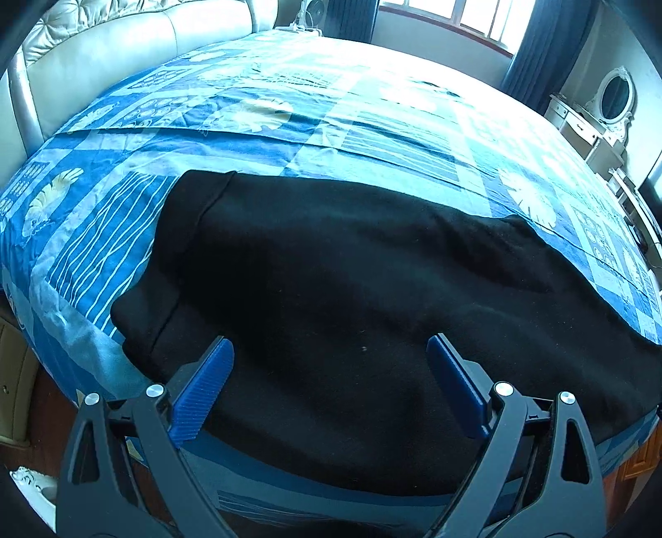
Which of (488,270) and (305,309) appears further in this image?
(488,270)

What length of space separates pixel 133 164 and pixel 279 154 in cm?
19.1

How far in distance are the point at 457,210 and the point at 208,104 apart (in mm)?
411

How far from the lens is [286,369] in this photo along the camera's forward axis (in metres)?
0.115

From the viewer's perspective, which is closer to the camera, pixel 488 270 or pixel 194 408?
pixel 194 408

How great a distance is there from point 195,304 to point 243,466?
3.85 inches

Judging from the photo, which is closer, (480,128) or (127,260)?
(127,260)

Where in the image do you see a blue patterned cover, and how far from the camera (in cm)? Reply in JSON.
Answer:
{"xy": [289, 123], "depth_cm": 29.6}

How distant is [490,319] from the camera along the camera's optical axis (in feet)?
0.473

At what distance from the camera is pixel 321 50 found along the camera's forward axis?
688 millimetres

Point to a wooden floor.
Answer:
[45,414]

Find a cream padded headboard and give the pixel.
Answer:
(103,54)

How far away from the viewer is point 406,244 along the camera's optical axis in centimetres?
16.2

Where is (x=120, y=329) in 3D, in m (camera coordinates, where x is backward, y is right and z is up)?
(-0.106, -0.121, -0.035)

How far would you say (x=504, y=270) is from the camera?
175 millimetres

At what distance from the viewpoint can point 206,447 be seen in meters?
0.107

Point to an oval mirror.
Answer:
[616, 98]

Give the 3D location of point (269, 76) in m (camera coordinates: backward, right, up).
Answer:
(-0.428, -0.133, 0.417)

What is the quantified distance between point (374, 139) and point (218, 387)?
31.0 cm

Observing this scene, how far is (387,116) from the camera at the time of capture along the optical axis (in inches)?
13.70

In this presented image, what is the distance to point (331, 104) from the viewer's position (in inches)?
13.73
